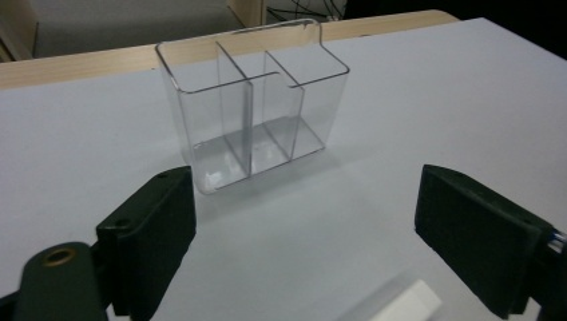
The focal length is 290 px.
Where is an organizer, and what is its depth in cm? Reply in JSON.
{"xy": [254, 96], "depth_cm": 19.0}
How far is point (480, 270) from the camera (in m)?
0.075
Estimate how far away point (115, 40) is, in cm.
165.7
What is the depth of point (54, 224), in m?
0.206
